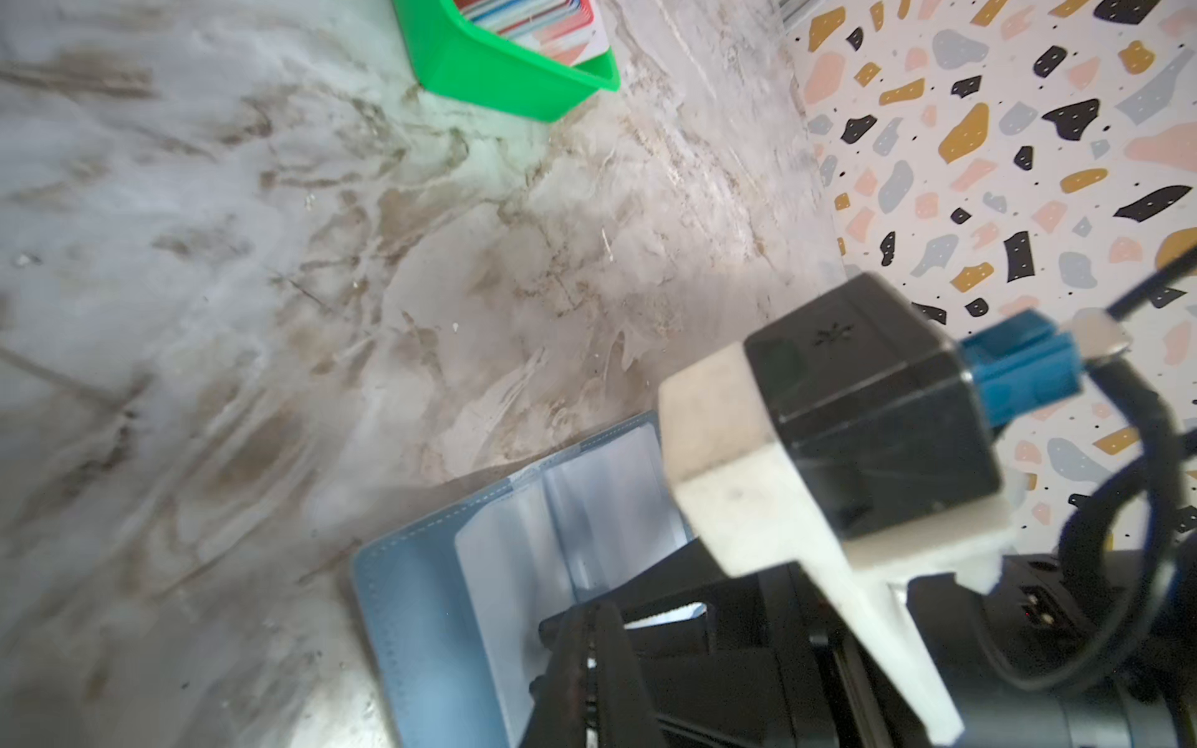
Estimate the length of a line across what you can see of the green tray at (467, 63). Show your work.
Actual size ≈ 8.2 cm
Edge pixels: (402, 33), (592, 93)
Size in the image = √((592 − 402)² + (93 − 33)²) = 199 px
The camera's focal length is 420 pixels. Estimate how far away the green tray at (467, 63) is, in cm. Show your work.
Depth = focal length × actual size ÷ size in the image = 420 × 8.2 ÷ 199 = 17.3 cm
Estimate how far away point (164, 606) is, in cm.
10.0
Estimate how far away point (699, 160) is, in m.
0.337
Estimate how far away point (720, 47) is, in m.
0.416
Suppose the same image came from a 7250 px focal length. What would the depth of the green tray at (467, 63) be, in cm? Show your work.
Depth = focal length × actual size ÷ size in the image = 7250 × 8.2 ÷ 199 = 298.7 cm
